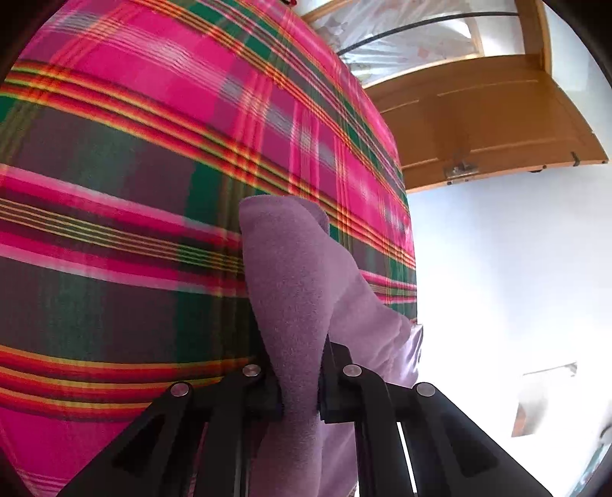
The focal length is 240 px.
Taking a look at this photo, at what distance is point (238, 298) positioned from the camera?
5.46 inches

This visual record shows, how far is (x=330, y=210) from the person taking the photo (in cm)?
23.9

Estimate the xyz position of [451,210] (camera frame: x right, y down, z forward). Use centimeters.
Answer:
(83.9, -30.2, 114.5)

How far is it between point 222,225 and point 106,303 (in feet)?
0.266

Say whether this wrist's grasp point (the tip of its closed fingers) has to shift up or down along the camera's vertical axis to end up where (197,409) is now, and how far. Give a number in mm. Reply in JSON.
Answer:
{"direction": "down", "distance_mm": 18}

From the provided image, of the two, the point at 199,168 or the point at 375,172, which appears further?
the point at 375,172

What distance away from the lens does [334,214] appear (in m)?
0.243

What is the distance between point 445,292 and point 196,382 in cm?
132.2

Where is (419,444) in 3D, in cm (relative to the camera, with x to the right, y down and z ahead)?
(3.7, 5.9, 5.3)

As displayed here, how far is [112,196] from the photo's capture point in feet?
0.269

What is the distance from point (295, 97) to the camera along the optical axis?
214 mm

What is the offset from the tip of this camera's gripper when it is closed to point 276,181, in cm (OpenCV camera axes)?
(-2.2, -10.0, 4.8)

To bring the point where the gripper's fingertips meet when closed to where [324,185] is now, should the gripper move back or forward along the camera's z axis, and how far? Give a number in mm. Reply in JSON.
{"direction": "forward", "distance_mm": 105}

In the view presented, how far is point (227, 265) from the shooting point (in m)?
0.135

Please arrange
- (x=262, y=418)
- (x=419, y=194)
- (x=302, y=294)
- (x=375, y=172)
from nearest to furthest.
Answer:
1. (x=262, y=418)
2. (x=302, y=294)
3. (x=375, y=172)
4. (x=419, y=194)

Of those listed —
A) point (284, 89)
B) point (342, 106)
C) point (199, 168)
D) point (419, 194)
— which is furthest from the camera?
point (419, 194)

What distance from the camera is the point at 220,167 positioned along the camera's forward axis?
0.137 m

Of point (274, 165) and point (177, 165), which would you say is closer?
point (177, 165)

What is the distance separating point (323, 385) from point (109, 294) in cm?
10.1

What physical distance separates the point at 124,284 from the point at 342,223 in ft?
0.717

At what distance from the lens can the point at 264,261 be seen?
0.340 feet

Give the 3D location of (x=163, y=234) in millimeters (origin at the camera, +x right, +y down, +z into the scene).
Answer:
(-72, -15, 105)

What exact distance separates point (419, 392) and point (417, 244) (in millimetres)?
1354

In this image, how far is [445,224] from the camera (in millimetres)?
1170

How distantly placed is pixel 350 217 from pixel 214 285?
195mm

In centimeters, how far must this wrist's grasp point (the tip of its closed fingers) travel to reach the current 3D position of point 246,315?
3.8

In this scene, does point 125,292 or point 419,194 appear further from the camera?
point 419,194
